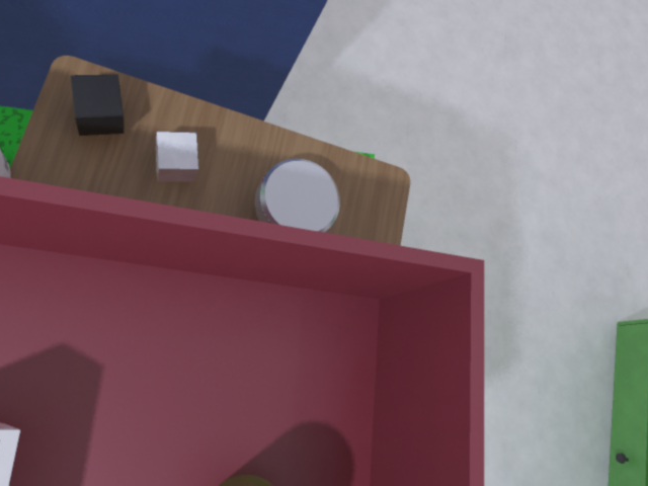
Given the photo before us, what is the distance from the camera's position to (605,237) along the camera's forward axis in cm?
177.6

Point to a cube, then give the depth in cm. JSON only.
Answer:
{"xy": [97, 104], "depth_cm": 48.6}

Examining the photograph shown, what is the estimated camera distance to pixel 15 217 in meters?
0.374

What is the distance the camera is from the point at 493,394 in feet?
4.965

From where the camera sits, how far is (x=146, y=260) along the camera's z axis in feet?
1.592

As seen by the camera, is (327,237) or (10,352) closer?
(327,237)

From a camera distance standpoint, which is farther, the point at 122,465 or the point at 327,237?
the point at 122,465

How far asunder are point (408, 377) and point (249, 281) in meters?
0.178

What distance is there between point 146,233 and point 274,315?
0.617 ft

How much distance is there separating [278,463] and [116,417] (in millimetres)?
157

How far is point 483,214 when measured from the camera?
1639mm

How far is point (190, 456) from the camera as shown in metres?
0.483

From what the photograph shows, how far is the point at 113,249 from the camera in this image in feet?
1.479

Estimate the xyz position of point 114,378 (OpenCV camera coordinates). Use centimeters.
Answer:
(-19.0, 12.3, 47.6)

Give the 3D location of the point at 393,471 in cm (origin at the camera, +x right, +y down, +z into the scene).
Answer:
(6.3, 20.8, 49.3)

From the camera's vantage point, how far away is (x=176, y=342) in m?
0.501

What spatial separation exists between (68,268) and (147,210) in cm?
18.0
